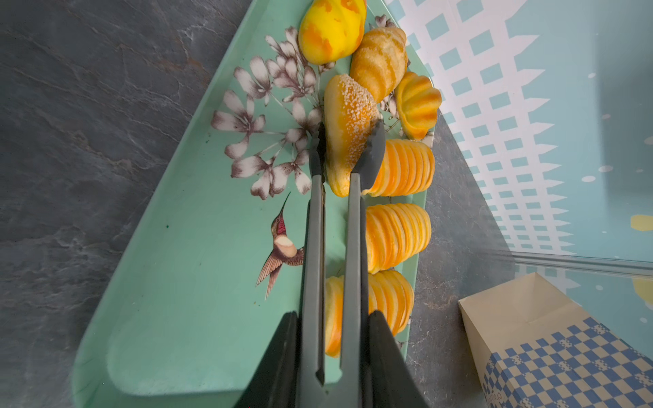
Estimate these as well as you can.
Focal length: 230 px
Is it true that the part of the tray at (x=197, y=282) is anywhere but the left half of the image?
no
If this photo were mirrored left to right, would the part of the tray at (x=197, y=282) end up on the right half?
yes
